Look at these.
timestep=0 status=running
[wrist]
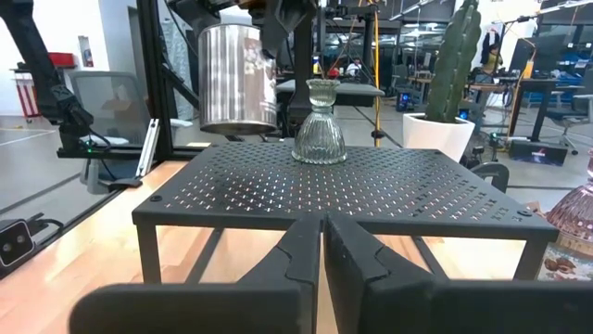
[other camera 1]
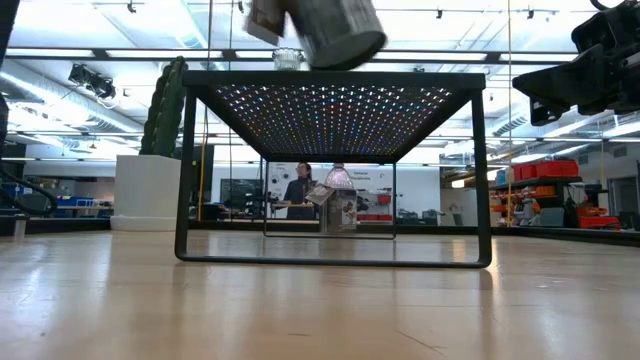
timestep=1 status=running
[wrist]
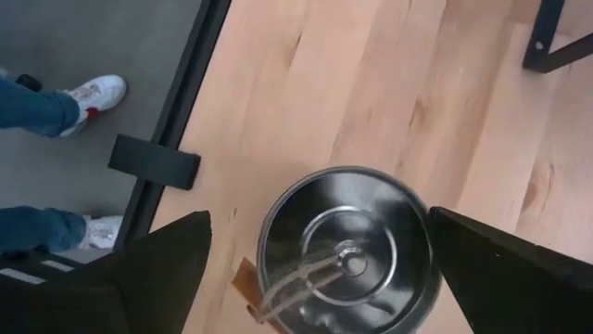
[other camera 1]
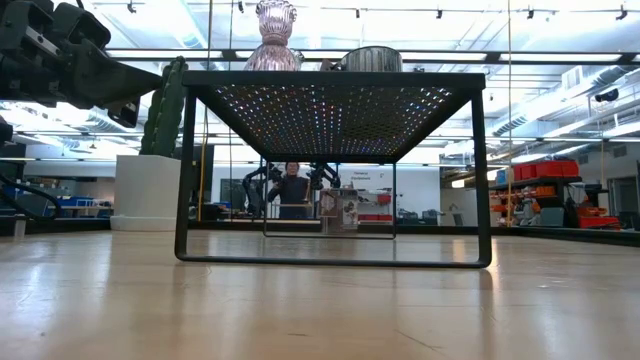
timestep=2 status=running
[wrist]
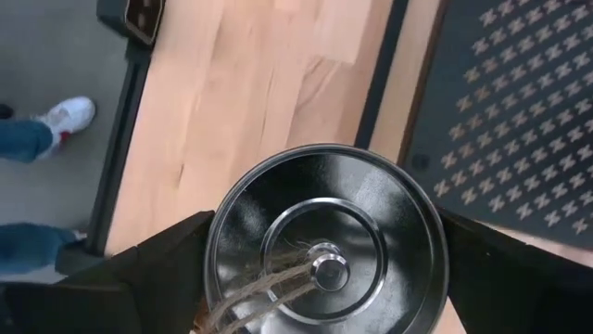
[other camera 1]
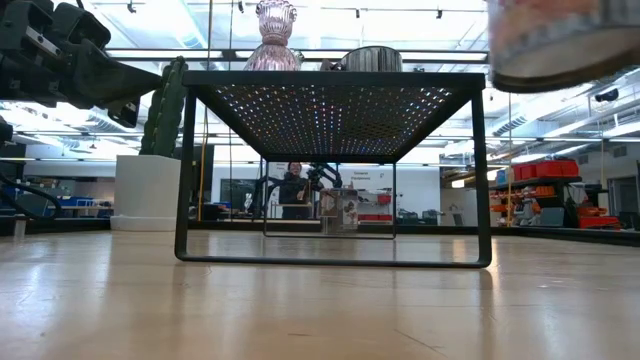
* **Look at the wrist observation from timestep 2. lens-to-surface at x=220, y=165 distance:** 29.9 centimetres
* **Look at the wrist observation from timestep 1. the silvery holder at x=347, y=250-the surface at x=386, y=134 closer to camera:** the silvery holder at x=347, y=250
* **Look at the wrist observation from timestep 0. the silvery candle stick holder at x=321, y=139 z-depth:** 34.7 centimetres
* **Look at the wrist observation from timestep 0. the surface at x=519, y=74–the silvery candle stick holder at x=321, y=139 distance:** 442.1 centimetres
